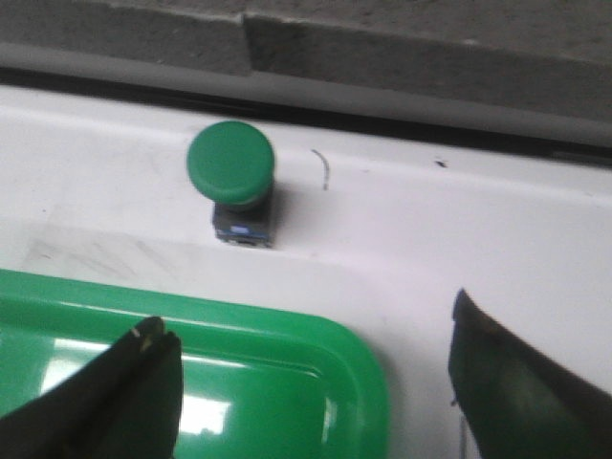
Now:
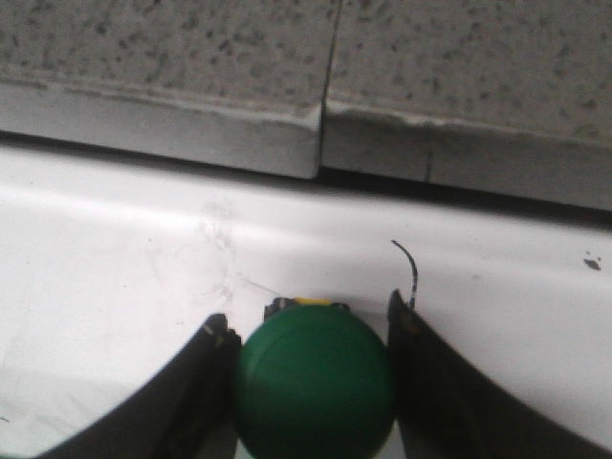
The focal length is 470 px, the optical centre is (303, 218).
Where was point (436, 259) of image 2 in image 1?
[341, 161]
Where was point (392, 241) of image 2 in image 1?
[312, 150]
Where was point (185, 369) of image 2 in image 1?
on the gripper
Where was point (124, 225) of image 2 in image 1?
[133, 139]
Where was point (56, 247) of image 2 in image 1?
[87, 151]
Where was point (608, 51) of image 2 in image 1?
out of view
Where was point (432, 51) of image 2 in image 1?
out of view
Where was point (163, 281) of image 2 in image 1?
[158, 173]
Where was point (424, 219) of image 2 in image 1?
[333, 137]
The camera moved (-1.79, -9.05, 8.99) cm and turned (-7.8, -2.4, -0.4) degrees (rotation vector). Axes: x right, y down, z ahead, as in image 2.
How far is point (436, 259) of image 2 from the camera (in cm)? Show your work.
In image 1: (341, 161)
Lens distortion: small
Corrected for the turn = (341, 161) rotated by (7.8, 2.4, 0.4) degrees = (363, 95)
Shift in y = 95 - 259 = -164 px
Pixels from centre = 95 - 218 = -123 px
Depth = (focal length * move down - pixels from centre * move ahead) / shift = (470 * (-9.05) - (-123) * 8.99) / (-164) = (-4253.5 - (-1105.77)) / (-164) = -3147.73 / (-164) = 19.2 cm
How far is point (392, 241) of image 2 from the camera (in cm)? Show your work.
In image 1: (312, 150)
Lens distortion: small
Corrected for the turn = (312, 150) rotated by (7.8, 2.4, 0.4) degrees = (333, 83)
Shift in y = 83 - 241 = -158 px
Pixels from centre = 83 - 218 = -135 px
Depth = (focal length * move down - pixels from centre * move ahead) / shift = (470 * (-9.05) - (-135) * 8.99) / (-158) = (-4253.5 - (-1213.65)) / (-158) = -3039.85 / (-158) = 19.2 cm
